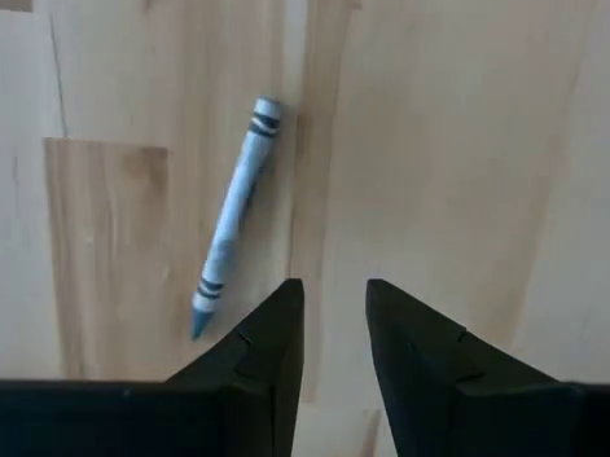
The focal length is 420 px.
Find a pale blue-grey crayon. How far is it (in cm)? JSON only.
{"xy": [232, 218], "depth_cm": 14.8}
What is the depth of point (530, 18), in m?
0.128
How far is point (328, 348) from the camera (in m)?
0.165
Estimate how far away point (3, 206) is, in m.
0.154
